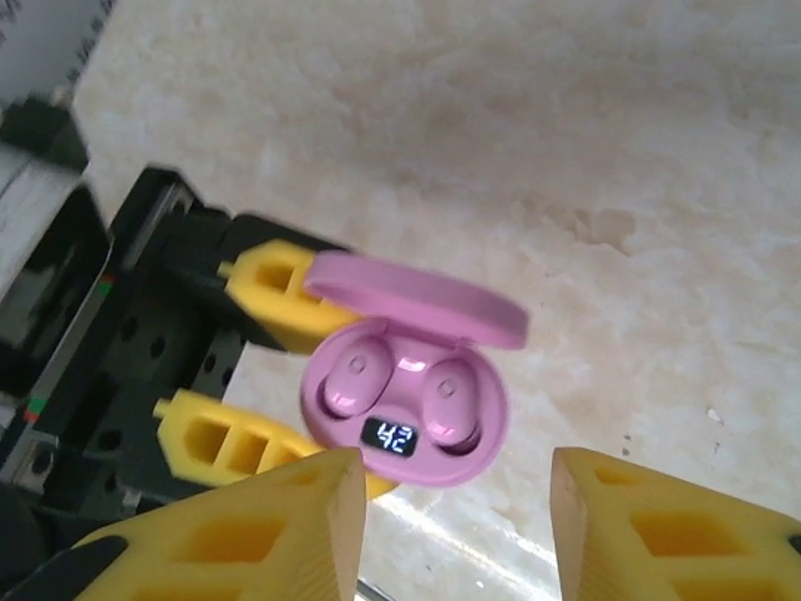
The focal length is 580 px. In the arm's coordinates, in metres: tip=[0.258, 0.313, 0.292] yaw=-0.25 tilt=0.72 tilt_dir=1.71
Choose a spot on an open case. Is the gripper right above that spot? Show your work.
Open case: at (403, 405)
Where the gripper would land: (599, 401)
Error right in the picture: about -0.034 m
Error up in the picture: about 0.008 m
Picture right, in the arm's axes = (cos(yaw), sin(yaw)) = (cos(-0.25), sin(-0.25)) = (0.969, -0.247)
Picture up, in the arm's axes = (-sin(yaw), cos(yaw)) = (0.247, 0.969)
Move = error right * picture right + error up * picture up = -0.034 * (0.969, -0.247) + 0.008 * (0.247, 0.969) = (-0.031, 0.016) m
Goal = tip + move = (0.258, 0.313) + (-0.031, 0.016) = (0.227, 0.329) m
Length of the move = sqrt((-0.031)^2 + 0.016^2) = 0.035 m
Lined up (within 0.02 m)? 0.035 >= 0.02, so no
